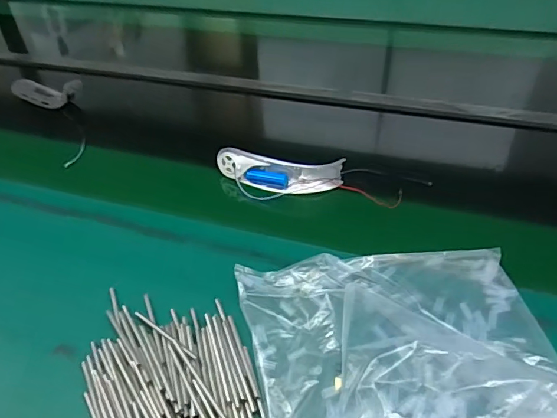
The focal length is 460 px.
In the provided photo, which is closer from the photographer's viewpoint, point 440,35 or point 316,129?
point 440,35

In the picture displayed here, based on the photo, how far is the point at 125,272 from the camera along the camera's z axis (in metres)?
0.589

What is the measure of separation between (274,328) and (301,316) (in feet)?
0.111

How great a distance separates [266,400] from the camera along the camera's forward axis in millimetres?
439

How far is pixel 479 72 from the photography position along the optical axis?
1622mm

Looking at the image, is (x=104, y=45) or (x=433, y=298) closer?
(x=433, y=298)

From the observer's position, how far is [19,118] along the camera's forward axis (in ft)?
3.888

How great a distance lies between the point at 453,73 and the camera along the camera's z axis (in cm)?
170.0

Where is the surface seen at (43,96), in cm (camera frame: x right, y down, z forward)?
(-50.2, -24.0, 97.3)

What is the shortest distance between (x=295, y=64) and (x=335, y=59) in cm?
16.9

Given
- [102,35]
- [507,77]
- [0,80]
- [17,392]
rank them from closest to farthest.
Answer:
[17,392] → [0,80] → [507,77] → [102,35]

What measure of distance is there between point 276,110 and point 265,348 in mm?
1636

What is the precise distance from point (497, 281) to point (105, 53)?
95.52 inches

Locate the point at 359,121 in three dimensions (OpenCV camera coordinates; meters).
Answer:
(0.355, -0.383, 1.991)

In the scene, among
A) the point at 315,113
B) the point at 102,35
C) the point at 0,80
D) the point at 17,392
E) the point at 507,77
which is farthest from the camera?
the point at 102,35

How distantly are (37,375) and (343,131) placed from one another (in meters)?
1.705

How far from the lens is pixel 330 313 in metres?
0.494

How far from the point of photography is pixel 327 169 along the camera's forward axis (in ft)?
2.270

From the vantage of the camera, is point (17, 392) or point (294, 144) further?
point (294, 144)

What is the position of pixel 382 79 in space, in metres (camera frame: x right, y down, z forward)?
(0.408, -0.510, 1.792)

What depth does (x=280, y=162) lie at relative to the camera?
68.6 centimetres

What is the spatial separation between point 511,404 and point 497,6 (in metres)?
1.444

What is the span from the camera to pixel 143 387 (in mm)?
449
